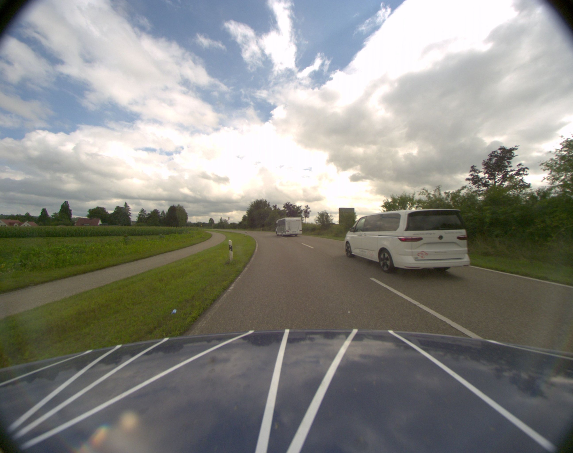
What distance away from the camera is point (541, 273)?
6.09m

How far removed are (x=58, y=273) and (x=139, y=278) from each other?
4.02 metres

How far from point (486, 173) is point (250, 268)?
18.9 m

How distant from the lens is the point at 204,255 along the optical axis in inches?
486

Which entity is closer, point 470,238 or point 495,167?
point 470,238

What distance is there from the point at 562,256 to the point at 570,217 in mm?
2088

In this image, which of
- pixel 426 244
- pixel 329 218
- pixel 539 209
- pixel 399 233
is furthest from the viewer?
pixel 329 218

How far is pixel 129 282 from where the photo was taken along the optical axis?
6.55 meters

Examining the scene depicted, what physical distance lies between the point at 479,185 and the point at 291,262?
16.4m

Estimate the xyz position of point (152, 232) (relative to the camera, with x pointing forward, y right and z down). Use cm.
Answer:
(5119, -3432, 89)

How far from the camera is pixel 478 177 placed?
15.6m

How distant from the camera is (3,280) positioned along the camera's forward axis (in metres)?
6.95

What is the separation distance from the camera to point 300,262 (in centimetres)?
910

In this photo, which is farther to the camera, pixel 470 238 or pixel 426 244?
pixel 426 244

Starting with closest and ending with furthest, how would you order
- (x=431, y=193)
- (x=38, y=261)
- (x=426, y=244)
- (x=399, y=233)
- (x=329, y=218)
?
(x=426, y=244) < (x=399, y=233) < (x=38, y=261) < (x=431, y=193) < (x=329, y=218)

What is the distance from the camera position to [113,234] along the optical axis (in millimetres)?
47983

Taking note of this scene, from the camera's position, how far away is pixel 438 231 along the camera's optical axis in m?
4.18

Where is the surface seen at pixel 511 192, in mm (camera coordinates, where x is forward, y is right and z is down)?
(9442, 10492, -1717)

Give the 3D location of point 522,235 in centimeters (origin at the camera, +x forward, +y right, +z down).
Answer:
(851, 992, 29)

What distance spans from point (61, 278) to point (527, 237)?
17522 mm

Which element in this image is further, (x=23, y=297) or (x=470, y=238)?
(x=23, y=297)

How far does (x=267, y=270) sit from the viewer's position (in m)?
7.81

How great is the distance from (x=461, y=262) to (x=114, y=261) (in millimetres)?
14493
